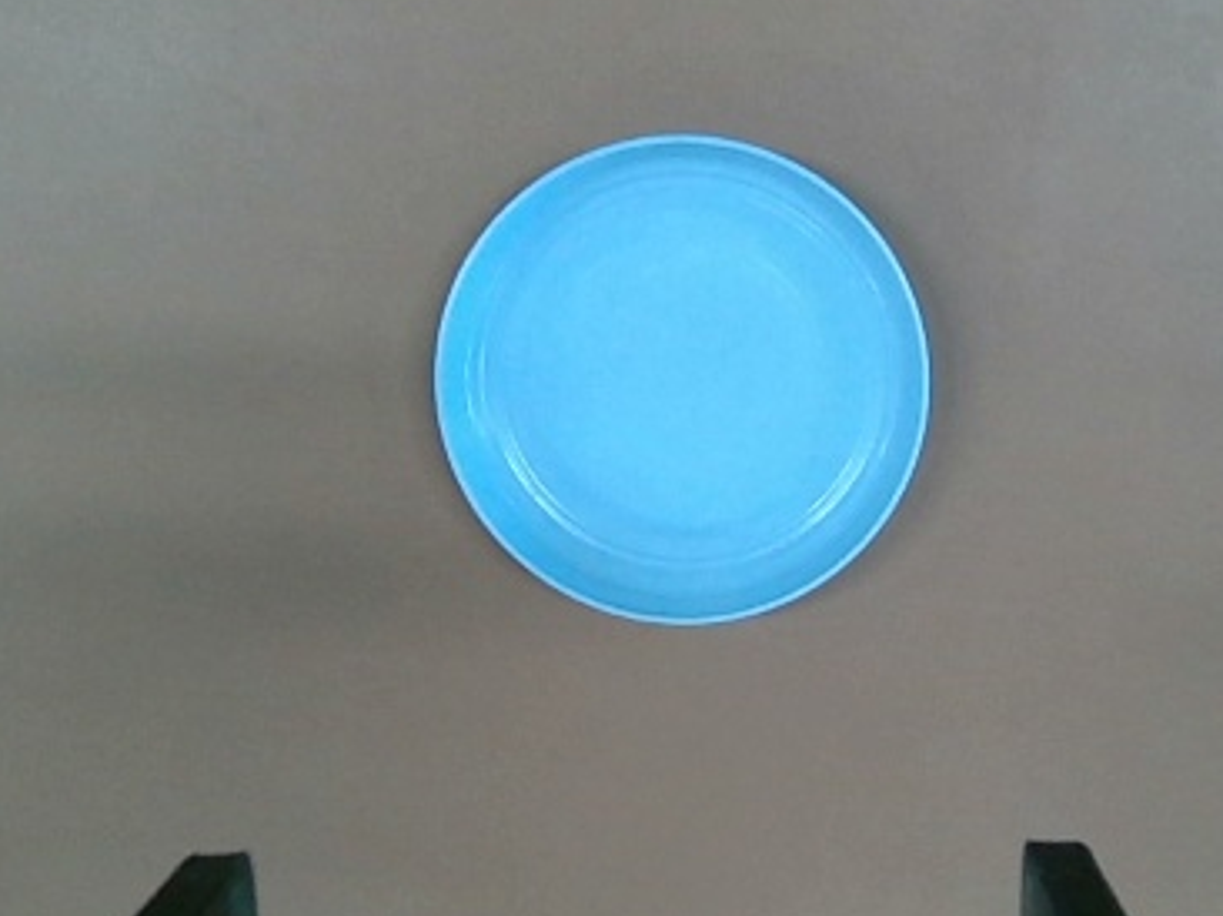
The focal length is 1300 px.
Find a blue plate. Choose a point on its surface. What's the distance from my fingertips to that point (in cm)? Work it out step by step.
Where the fingertips would meet: at (647, 878), depth ≈ 16.4 cm
Blue plate: at (686, 339), depth ≈ 53.3 cm
Ahead = object depth - fingertip depth = 53.3 - 16.4 = 36.9 cm
Right of the fingertips ≈ -0.7 cm
Down from the fingertips ≈ -8.3 cm
Total distance = √(ahead² + right² + down²) = √(36.9² + (-0.7)² + (-8.3)²) = 37.8 cm
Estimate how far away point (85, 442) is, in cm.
55.2
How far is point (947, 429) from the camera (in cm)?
54.2
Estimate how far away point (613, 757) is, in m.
0.571
